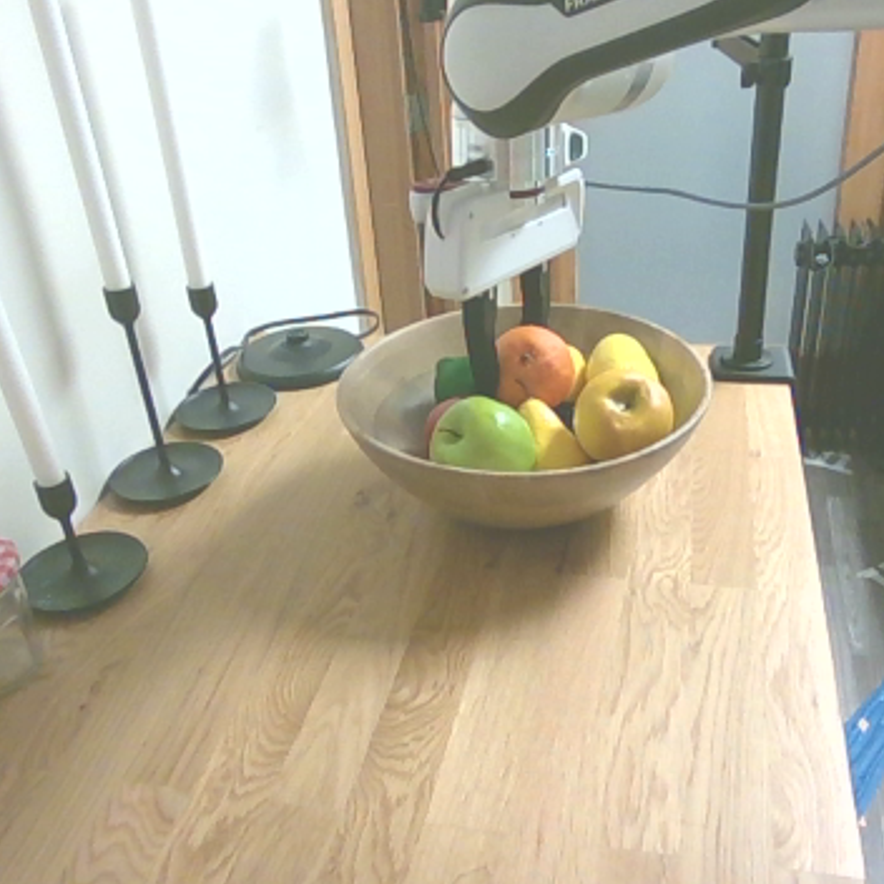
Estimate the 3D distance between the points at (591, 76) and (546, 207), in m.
0.243
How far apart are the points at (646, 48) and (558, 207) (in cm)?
28.5
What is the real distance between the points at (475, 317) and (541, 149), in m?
0.139
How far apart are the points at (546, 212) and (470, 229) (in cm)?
11.6
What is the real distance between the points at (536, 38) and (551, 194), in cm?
24.7
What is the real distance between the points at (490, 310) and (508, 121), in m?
0.197
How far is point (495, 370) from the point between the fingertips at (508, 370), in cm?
4.4
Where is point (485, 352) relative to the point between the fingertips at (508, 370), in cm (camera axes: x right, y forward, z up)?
-2.1, -5.4, 1.1
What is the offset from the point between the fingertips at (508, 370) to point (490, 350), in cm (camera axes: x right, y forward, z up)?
-1.7, -5.6, 1.3
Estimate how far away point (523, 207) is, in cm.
79.5
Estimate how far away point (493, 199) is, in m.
0.750
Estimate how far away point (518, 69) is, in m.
0.598
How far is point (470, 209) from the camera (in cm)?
72.7
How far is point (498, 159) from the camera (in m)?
0.745
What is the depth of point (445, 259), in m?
0.734
